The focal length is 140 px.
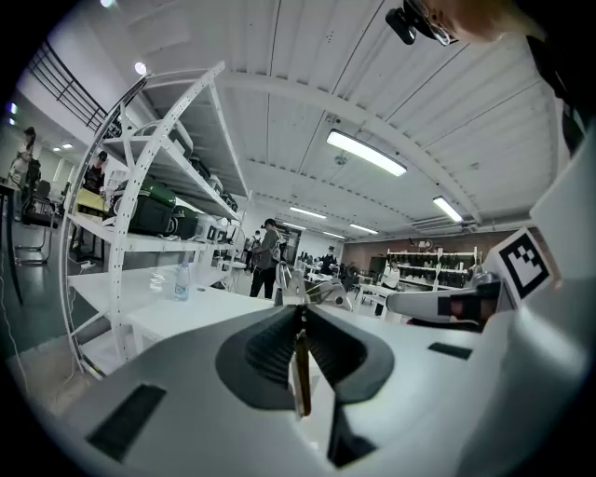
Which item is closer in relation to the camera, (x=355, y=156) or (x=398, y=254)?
(x=355, y=156)

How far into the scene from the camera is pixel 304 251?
4.956m

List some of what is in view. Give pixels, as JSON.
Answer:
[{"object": "shaft", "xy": [301, 371]}]

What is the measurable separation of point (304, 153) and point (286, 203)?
2378mm

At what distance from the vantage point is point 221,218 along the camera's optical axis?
2.104 metres

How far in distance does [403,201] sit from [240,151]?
11.965 ft

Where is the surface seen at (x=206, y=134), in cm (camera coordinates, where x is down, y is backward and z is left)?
(-78.3, -80.3, 68.9)

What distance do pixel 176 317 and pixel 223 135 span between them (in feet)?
3.660

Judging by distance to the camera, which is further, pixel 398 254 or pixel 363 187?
pixel 398 254

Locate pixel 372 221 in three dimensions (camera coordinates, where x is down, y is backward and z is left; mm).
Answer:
(-599, -4443, -2531)

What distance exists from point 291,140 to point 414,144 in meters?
1.794

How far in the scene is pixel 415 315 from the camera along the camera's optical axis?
4.37 inches

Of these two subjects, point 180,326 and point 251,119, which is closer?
point 180,326

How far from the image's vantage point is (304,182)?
3165mm

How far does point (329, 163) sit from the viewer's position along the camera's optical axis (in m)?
2.342

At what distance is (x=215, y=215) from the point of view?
2.034 m

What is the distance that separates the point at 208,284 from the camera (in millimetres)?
1219

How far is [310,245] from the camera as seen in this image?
4.976 metres
